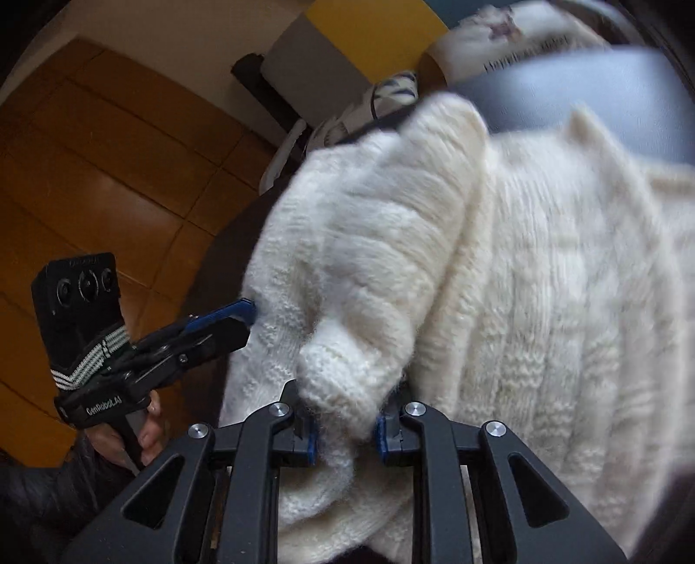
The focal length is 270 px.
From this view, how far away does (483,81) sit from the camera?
0.208 m

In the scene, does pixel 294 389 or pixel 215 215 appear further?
pixel 215 215

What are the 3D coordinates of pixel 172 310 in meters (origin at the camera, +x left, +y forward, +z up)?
(0.830, 1.106, -0.105)

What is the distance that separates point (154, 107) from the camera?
990mm

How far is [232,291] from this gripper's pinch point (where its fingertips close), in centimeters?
43.4

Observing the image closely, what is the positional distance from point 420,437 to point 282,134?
1707 mm

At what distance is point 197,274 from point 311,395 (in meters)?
1.191

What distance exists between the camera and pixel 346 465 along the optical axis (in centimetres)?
8.2

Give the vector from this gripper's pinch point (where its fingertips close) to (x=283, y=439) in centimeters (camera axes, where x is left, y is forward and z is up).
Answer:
(2.0, -5.7, -1.0)

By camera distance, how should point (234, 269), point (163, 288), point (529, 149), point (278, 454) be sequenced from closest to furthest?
point (278, 454), point (529, 149), point (234, 269), point (163, 288)

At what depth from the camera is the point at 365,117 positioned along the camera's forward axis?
2.133 ft

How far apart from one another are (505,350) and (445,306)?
0.041m

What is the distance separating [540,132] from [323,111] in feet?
3.387

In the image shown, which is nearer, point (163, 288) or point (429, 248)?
point (429, 248)

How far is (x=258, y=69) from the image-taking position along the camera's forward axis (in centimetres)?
84.5

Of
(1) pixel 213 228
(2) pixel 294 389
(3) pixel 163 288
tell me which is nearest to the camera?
(2) pixel 294 389

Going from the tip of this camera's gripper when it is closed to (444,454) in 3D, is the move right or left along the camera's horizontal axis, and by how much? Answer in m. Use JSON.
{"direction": "right", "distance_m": 0.027}

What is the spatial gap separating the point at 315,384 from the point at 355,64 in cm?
103.7

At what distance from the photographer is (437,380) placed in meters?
0.105

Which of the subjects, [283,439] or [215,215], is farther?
[215,215]

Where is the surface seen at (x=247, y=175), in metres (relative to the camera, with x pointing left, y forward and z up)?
(0.571, 1.421, 0.682)

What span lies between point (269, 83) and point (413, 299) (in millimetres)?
1272

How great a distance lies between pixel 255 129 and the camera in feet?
4.597

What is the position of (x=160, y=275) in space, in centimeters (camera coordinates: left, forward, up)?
(88.9, 107.8, 6.8)

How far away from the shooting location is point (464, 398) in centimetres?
11.5

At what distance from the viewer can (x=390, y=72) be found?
69.2cm

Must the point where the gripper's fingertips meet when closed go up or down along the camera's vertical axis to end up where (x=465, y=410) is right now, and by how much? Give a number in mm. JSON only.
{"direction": "down", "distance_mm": 23}
